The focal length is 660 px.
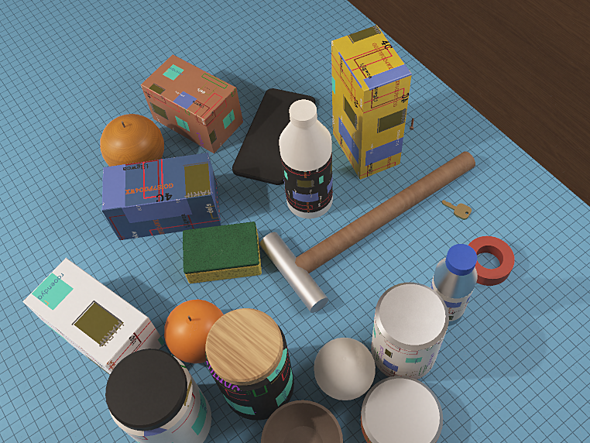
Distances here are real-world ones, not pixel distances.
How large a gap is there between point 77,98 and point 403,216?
0.518 meters

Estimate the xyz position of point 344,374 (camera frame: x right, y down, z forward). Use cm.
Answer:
(5.2, 15.9, 68.1)

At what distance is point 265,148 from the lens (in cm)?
90.5

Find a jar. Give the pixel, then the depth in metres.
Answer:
(158,403), 0.605 metres

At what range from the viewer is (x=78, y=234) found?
86.2cm

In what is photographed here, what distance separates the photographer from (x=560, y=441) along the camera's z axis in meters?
0.694

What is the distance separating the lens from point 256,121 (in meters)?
0.930

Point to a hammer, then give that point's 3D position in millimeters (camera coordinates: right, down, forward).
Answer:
[355, 231], at (75, 13, 811)

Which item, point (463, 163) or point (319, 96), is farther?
point (319, 96)

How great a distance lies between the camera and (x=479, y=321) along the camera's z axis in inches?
30.23

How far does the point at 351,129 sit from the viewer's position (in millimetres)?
827

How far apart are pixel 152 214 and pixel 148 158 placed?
0.294ft

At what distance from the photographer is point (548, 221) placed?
2.723 ft

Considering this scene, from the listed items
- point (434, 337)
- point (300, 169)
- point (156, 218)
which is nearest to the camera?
point (434, 337)

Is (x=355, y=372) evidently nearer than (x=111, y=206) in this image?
Yes

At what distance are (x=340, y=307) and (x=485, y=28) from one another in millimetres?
1802

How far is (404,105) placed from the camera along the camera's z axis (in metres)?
0.782

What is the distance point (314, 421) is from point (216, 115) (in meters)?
0.411

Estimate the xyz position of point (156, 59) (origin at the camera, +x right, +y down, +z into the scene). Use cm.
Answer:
(-21.5, -25.1, 101.6)
